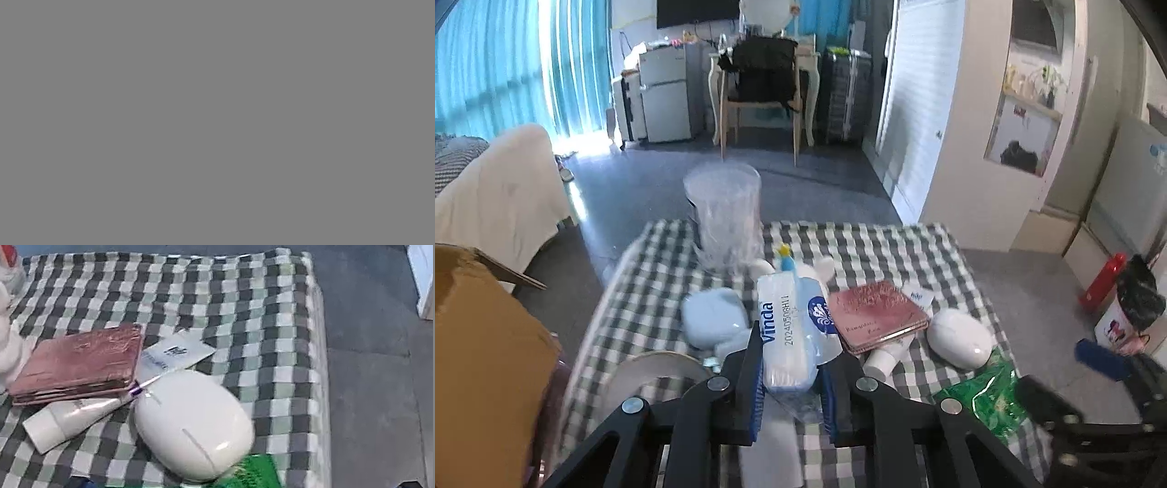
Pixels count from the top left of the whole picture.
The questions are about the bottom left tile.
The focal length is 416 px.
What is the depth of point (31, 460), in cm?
19.1
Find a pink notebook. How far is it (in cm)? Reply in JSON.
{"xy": [84, 362], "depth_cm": 21.2}
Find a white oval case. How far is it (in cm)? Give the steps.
Position in the image: (194, 423)
Endpoints: (155, 456), (230, 393)
Size in the image = √((230 − 155)² + (456 − 393)²) = 98 px
Real size ≈ 4.5 cm
Depth = focal length × real size / size in the image = 416 × 4.5 / 98 = 19.1 cm
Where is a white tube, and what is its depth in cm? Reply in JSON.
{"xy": [70, 420], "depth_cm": 19.5}
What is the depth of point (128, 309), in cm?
27.3
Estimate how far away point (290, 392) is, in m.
0.211
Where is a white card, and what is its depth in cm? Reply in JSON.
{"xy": [178, 349], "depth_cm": 24.5}
